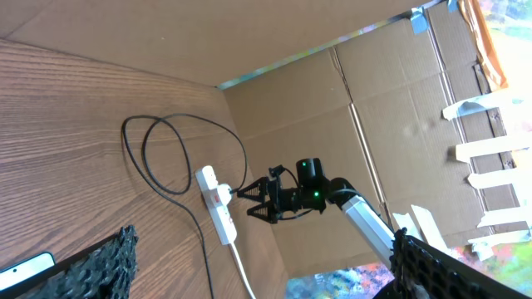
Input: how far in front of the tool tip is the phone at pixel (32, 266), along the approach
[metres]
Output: roughly 0.136m
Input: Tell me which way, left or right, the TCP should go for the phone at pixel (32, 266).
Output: left
